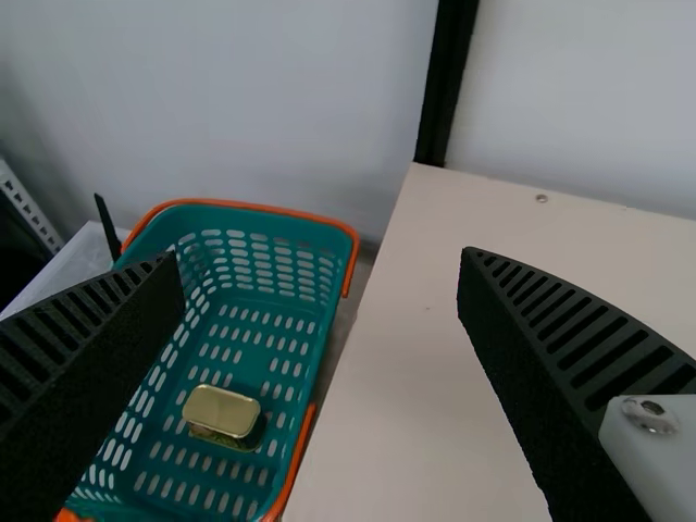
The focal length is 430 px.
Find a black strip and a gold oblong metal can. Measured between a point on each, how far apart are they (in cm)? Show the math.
Black strip: pixel (455, 21), depth ≈ 42.8 cm
Gold oblong metal can: pixel (223, 418), depth ≈ 51.0 cm
Difference across the image ≈ 50.7 cm
Depth difference = 51.0 - 42.8 = 8.2 cm
Total distance = √(difference across the image² + depth difference²) = √(50.7² + 8.2²) = 51.4 cm
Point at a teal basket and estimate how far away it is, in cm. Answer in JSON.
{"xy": [264, 271], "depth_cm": 64.2}
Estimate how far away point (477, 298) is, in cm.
11.5
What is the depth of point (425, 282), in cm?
43.5
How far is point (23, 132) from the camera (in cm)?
82.5
